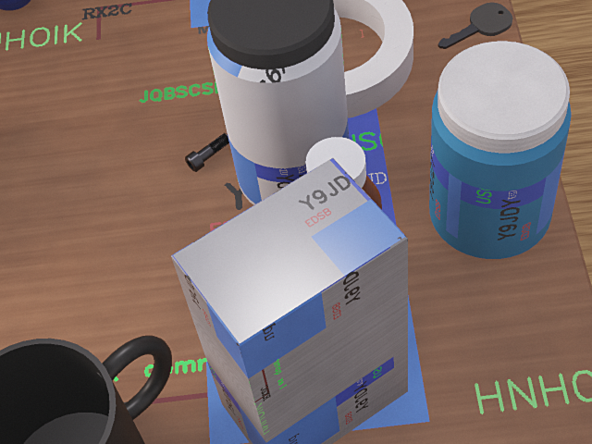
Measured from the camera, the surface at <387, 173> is 27.1in away.
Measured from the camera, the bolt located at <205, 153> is 27.5in away.
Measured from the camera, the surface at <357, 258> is 18.4in away.
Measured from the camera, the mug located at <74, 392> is 23.1in away.
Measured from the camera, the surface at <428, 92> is 28.4in away.
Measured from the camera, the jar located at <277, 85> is 22.3in away.
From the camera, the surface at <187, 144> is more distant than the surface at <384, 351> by 6.8in.
